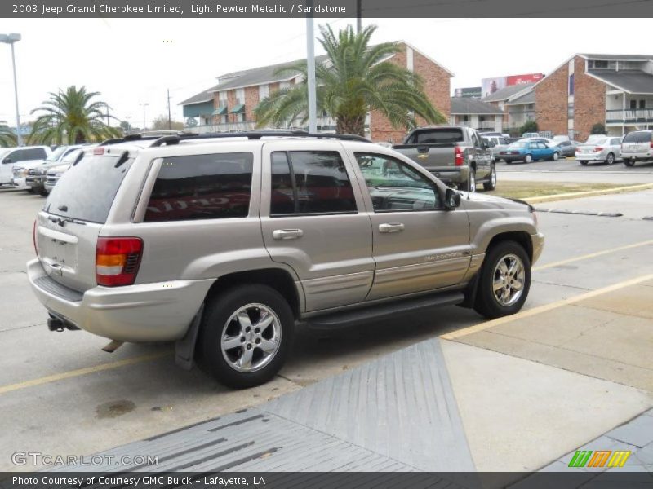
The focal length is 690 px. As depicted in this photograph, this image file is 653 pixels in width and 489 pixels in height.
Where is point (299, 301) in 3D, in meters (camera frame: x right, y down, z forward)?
(-0.21, 0.44, 5.36)

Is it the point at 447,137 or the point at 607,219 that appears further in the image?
the point at 447,137

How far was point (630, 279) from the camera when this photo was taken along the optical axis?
28.2ft

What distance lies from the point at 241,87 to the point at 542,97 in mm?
33471

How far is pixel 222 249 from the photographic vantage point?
4.89m

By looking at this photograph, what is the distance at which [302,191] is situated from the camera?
213 inches

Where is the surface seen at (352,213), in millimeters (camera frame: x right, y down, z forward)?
(210, -250, 5648)

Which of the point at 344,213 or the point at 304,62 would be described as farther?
the point at 304,62

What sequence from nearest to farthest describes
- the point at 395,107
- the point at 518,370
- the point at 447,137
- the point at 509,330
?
the point at 518,370 < the point at 509,330 < the point at 447,137 < the point at 395,107

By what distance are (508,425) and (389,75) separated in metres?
19.9

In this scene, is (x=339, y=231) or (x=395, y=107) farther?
(x=395, y=107)

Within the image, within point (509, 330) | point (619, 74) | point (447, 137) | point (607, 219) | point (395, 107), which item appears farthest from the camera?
point (619, 74)

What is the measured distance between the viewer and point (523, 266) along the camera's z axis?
697cm

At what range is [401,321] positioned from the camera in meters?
7.05

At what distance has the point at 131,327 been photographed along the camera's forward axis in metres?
4.63

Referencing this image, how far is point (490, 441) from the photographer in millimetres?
4082

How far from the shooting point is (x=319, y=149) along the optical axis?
564cm

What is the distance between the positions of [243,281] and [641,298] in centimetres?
463

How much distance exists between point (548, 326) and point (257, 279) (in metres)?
2.85

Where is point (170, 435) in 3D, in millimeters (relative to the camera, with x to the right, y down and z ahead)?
(-980, 1200, 4336)

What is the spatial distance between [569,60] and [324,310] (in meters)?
70.0

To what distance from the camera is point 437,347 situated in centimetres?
582

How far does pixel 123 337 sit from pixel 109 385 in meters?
0.84
